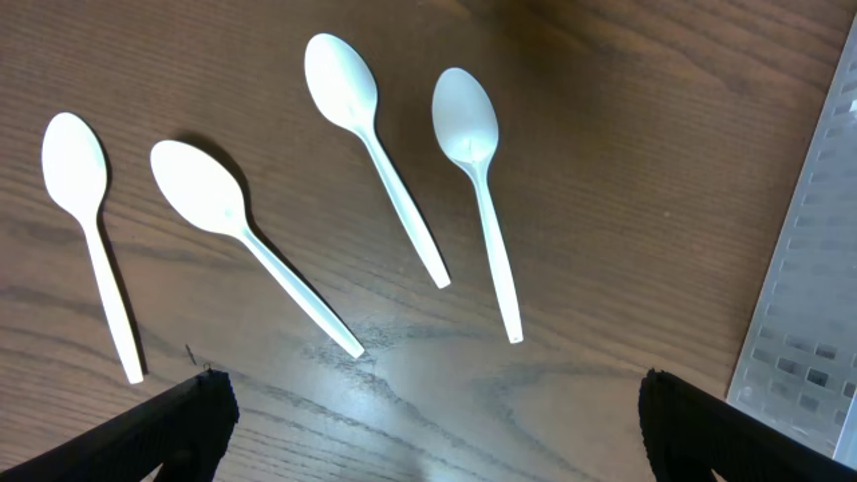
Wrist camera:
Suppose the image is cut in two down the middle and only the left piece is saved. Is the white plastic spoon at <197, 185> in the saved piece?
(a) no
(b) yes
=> (b) yes
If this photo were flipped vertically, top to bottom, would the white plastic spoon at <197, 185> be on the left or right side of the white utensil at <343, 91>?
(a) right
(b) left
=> (b) left
